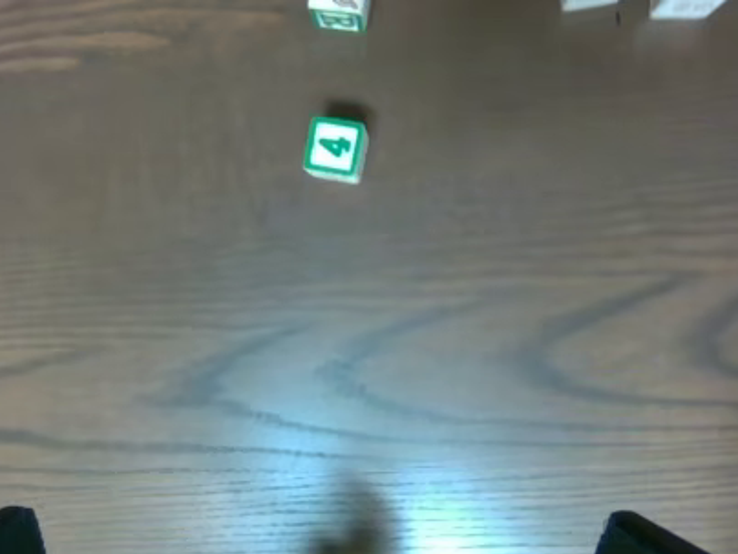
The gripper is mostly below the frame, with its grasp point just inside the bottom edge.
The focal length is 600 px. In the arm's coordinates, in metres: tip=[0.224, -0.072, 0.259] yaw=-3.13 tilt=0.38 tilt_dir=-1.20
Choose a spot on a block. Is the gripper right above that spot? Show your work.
Block: at (338, 139)
Where the gripper would land: (374, 342)
Gap right in the picture ~ -0.021 m
Gap up in the picture ~ 0.114 m
Picture right, in the arm's axes = (cos(yaw), sin(yaw)) = (cos(-3.13), sin(-3.13)) = (-1.000, -0.012)
Picture up, in the arm's axes = (-sin(yaw), cos(yaw)) = (0.012, -1.000)
Move = gap right * picture right + gap up * picture up = -0.021 * (-1.000, -0.012) + 0.114 * (0.012, -1.000) = (0.022, -0.114) m
New position = tip + move = (0.224, -0.072) + (0.022, -0.114) = (0.246, -0.186) m
Distance to move = sqrt(0.022**2 + (-0.114)**2) = 0.116 m
Lined up (within 0.02 m)? 0.116 >= 0.02, so no
